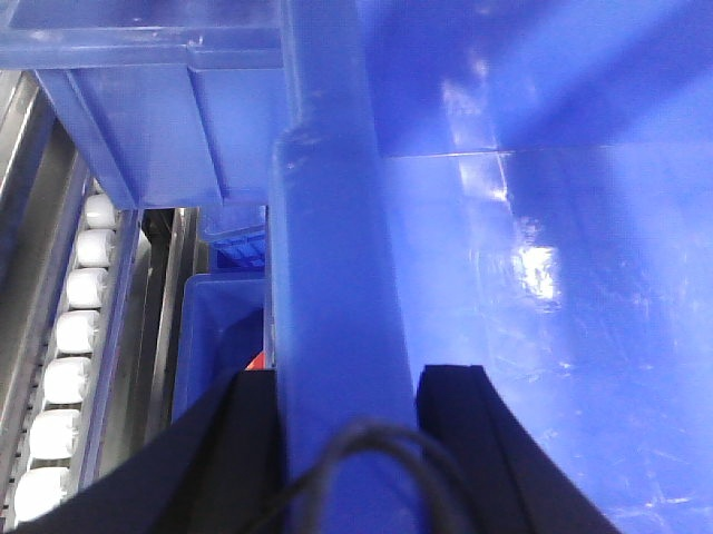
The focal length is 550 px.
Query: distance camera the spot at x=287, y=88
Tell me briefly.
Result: The depth of the spot at x=287, y=88 is 17.3cm.
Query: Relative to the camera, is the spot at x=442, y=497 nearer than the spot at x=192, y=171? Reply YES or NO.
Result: YES
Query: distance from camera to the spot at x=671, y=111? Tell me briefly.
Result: The z-distance from the camera to the spot at x=671, y=111 is 29.8cm.
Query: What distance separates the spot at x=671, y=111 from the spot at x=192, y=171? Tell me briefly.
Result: The estimated distance from the spot at x=192, y=171 to the spot at x=671, y=111 is 31.0cm.
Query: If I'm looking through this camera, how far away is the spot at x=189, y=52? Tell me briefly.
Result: The distance between the lens and the spot at x=189, y=52 is 31.3cm.
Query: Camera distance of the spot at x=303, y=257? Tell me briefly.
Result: The spot at x=303, y=257 is at a depth of 11.7cm.
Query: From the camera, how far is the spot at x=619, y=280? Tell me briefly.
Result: Seen from the camera, the spot at x=619, y=280 lies at a depth of 29.3cm.
